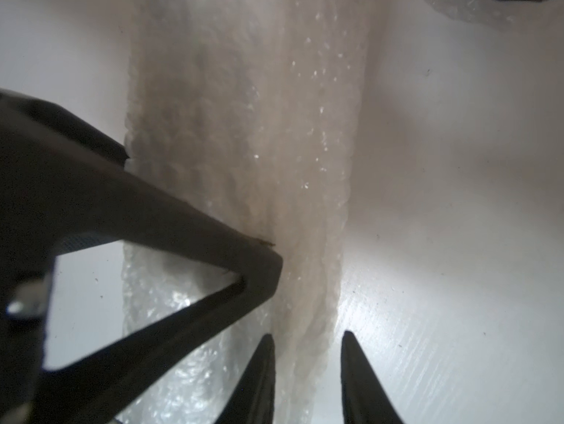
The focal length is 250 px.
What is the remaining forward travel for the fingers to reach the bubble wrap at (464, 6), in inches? Approx. 4.4 inches.
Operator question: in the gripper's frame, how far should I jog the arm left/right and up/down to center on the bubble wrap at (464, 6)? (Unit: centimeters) Move the gripper 9.1 centimeters to the right and 12.1 centimeters up.
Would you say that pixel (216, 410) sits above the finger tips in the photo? No.
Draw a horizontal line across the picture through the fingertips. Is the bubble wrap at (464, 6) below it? No.
